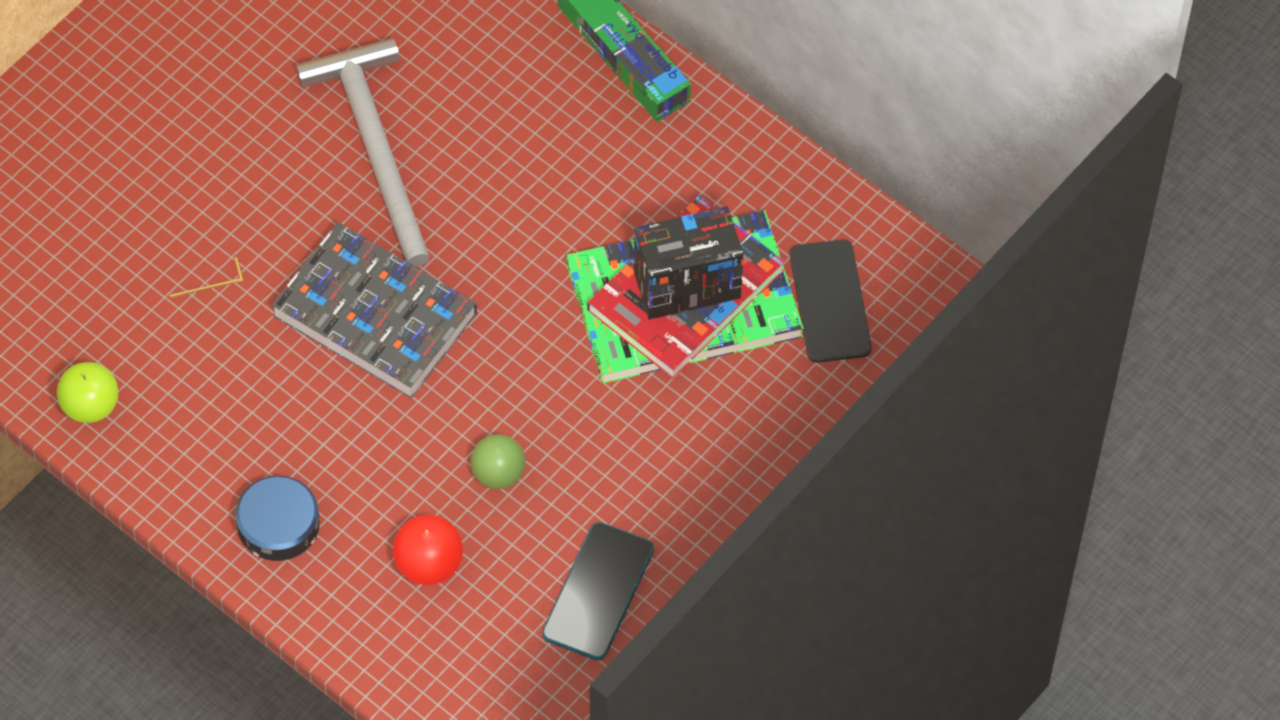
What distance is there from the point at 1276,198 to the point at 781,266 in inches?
49.94

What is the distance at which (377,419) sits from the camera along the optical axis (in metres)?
4.694

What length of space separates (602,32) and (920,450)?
30.83 inches

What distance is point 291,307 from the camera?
186.16 inches

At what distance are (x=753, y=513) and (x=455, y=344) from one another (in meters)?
0.766

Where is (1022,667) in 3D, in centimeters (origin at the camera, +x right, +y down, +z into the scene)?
(45.1, 36.3, 530.1)

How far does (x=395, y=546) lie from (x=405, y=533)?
0.018 m

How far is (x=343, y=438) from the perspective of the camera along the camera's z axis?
15.364 feet

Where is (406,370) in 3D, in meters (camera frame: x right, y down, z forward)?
(-0.244, 0.011, 4.694)

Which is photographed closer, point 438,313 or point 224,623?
point 438,313

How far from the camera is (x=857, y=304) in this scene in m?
4.757

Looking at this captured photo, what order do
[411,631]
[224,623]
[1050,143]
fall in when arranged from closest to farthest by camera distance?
[411,631]
[1050,143]
[224,623]

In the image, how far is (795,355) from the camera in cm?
473.6

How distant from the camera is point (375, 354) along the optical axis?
4.703 meters

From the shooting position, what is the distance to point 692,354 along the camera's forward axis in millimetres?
4704

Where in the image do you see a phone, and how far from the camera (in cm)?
(830, 301), 475.8 cm

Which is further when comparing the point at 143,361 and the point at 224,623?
the point at 224,623

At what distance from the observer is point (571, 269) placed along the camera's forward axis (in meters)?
4.761

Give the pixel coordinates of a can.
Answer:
(277,518)
